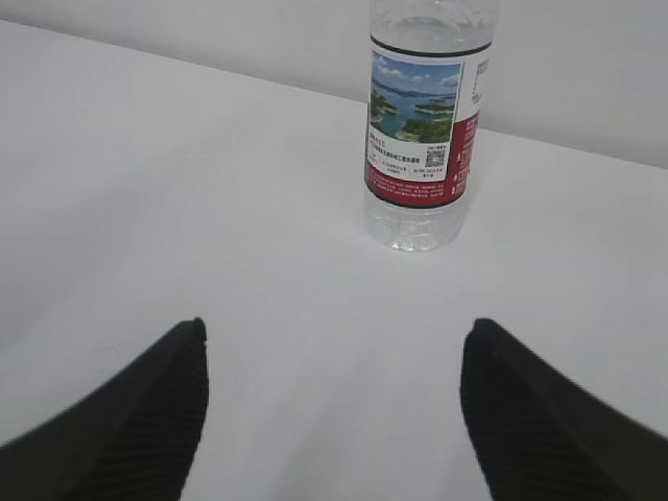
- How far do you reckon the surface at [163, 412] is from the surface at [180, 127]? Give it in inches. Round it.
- 15 inches
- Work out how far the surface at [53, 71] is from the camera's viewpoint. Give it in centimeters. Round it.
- 54 centimeters
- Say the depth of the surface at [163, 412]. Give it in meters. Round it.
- 0.09 meters
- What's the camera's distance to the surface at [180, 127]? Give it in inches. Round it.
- 18 inches
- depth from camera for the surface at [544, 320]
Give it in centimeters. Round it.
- 27 centimeters
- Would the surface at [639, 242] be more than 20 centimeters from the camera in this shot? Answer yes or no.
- yes
